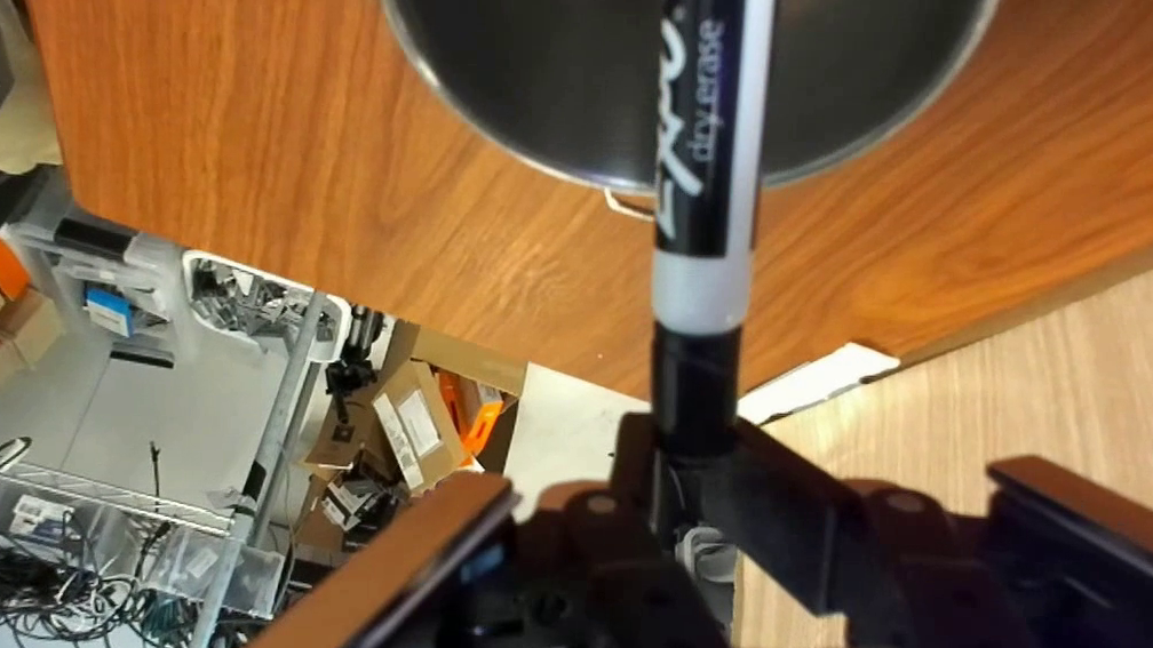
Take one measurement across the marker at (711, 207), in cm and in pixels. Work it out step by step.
Physical size: about 1.6 cm
Endpoints: (655, 203), (754, 210)
Size in pixels = sqrt((754 - 655)^2 + (210 - 203)^2) = 99 px
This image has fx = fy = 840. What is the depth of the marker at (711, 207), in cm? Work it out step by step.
Distance = focal length * physical size / size in pixels = 840 * 1.6 / 99 = 13.6 cm
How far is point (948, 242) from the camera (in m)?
0.280
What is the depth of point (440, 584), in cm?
10.3
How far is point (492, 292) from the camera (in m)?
0.371
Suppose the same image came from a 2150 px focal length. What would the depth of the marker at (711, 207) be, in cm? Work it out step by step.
Distance = focal length * physical size / size in pixels = 2150 * 1.6 / 99 = 34.7 cm
